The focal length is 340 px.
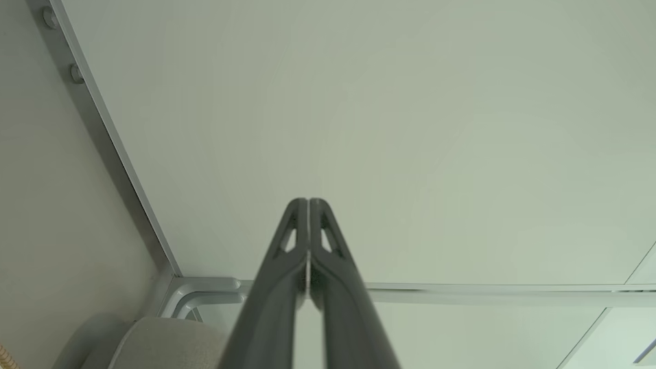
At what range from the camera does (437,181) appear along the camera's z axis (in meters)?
0.639

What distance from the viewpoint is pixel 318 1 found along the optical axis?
0.476 metres

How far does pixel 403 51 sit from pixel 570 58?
238 mm

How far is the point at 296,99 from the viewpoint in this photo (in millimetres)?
563

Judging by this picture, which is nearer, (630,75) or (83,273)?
(630,75)

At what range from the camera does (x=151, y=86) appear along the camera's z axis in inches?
21.84

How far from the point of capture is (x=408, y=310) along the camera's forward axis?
33.22 inches

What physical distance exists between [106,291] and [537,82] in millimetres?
888

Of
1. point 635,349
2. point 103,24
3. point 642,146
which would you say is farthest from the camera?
point 635,349

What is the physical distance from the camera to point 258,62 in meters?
0.528

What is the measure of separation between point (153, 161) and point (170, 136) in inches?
2.97

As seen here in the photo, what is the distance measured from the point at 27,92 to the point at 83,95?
0.127 m

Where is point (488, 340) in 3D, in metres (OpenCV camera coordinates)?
(0.422, 0.411, 0.900)

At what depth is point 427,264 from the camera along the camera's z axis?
0.772 meters

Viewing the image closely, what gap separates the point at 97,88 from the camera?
558mm

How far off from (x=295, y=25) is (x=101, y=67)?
34.3cm

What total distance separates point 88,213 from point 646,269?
1.177 m

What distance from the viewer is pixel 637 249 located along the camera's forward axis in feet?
2.326

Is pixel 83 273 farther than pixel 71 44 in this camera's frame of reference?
Yes

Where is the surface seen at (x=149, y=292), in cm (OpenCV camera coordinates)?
(-46.8, 28.5, 83.3)

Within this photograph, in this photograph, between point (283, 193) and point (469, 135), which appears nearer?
point (469, 135)

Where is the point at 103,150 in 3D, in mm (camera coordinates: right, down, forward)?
(-479, -74, 669)

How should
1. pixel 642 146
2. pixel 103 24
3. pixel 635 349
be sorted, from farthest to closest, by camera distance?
pixel 635 349, pixel 642 146, pixel 103 24
